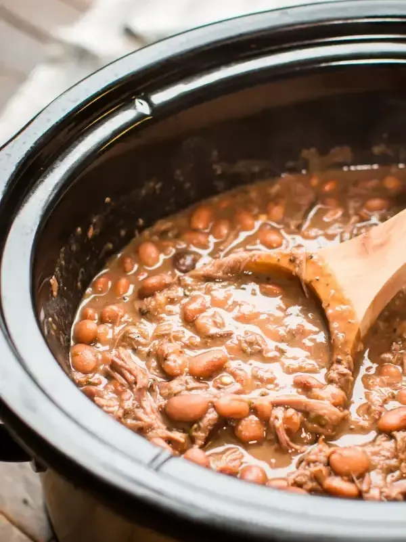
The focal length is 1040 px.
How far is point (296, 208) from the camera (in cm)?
46.5
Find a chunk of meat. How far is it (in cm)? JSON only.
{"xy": [314, 411], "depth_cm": 37.5}
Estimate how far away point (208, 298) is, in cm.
42.2
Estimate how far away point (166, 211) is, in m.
0.454
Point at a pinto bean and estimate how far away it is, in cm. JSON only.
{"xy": [187, 407], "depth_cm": 36.6}
